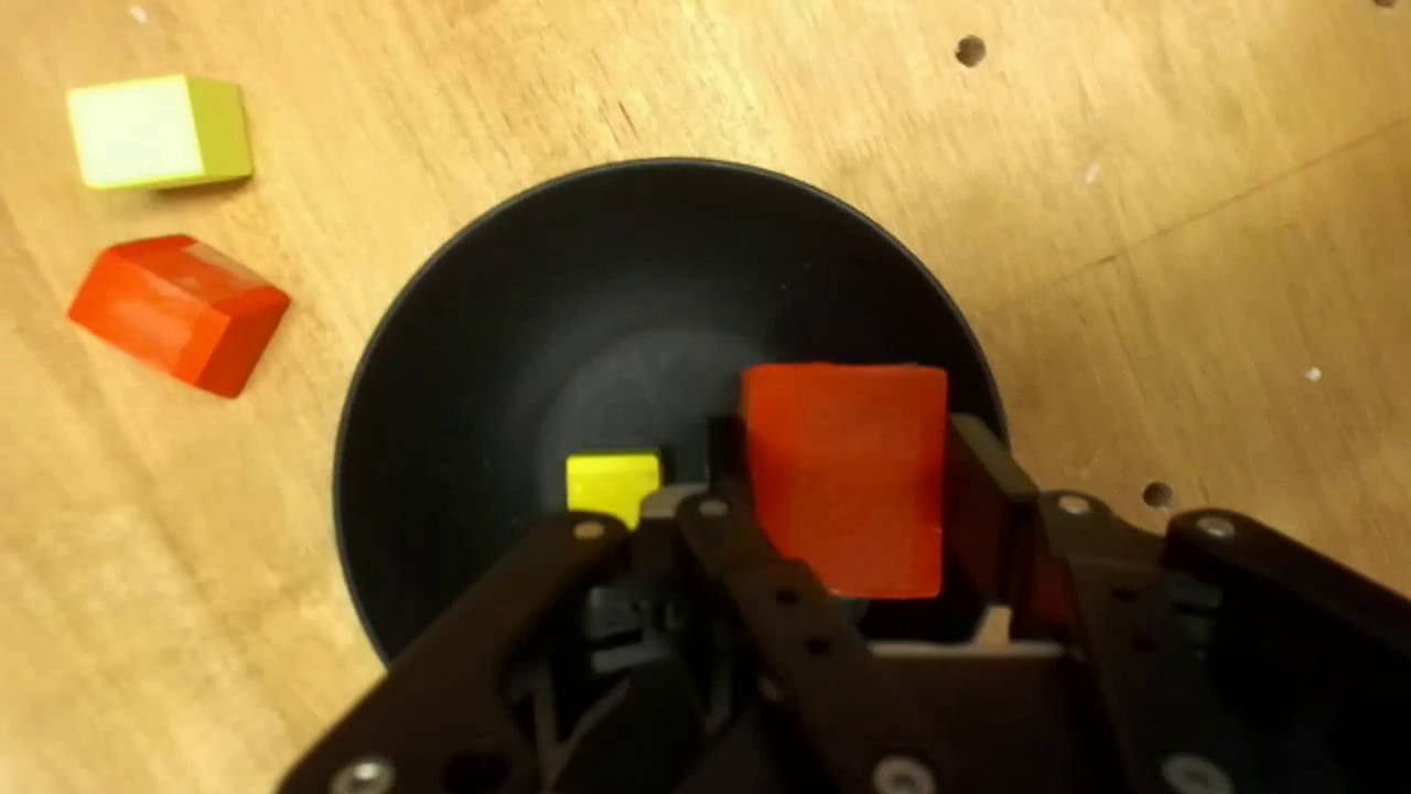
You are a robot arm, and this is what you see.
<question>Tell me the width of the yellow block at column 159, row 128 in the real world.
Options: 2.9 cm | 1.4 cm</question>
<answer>2.9 cm</answer>
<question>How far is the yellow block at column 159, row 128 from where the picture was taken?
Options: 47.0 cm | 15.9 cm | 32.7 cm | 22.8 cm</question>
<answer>22.8 cm</answer>
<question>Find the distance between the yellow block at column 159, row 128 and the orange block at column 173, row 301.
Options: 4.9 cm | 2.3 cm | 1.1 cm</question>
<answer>4.9 cm</answer>
